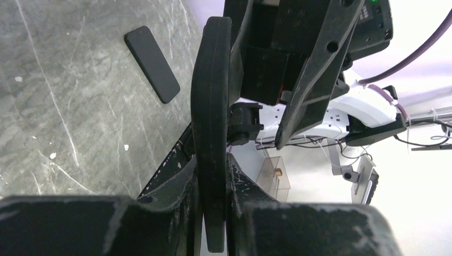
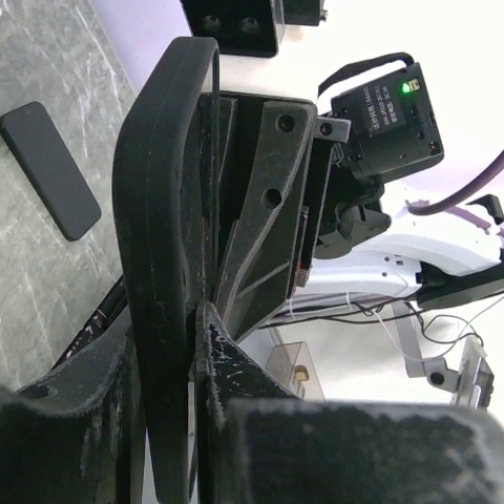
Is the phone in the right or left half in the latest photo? Left
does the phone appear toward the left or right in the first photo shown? Left
